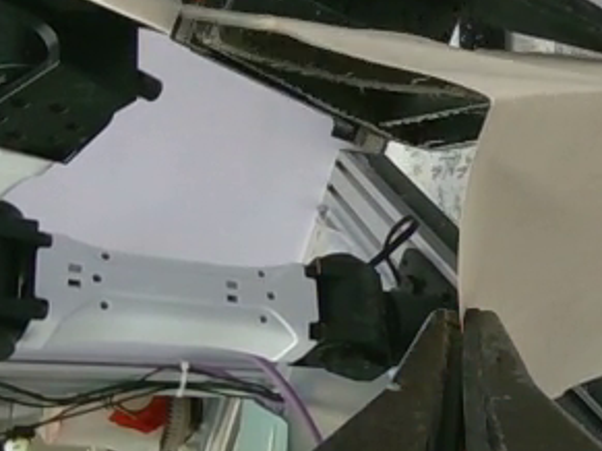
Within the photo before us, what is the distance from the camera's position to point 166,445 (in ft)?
4.223

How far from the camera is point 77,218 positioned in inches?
37.28

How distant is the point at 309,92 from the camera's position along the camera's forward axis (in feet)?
0.890

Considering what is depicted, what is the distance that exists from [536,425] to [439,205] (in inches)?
28.62

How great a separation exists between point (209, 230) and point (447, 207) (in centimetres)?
30.8

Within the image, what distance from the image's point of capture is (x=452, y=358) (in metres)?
0.118

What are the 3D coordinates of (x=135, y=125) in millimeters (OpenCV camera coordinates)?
(-156, -99, 921)

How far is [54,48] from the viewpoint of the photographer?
342 millimetres

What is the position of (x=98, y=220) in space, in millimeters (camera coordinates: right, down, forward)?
(-197, -6, 953)

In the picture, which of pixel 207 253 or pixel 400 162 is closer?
pixel 400 162

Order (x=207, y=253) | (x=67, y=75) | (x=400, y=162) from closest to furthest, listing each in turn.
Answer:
(x=67, y=75)
(x=400, y=162)
(x=207, y=253)

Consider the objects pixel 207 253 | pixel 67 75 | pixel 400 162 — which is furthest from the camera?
pixel 207 253

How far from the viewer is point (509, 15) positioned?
25.6 cm

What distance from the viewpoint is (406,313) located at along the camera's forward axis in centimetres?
73.7

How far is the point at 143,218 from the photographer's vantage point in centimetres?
97.1

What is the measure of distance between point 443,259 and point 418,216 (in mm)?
66

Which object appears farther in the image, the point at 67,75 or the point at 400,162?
the point at 400,162

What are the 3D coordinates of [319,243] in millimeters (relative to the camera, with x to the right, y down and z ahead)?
(25, 20, 1029)

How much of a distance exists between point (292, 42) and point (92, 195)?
728mm

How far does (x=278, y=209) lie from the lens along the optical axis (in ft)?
3.345

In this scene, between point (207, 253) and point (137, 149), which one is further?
point (207, 253)

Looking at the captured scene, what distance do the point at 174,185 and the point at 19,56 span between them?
0.617 meters

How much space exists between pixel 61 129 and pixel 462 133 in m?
0.167
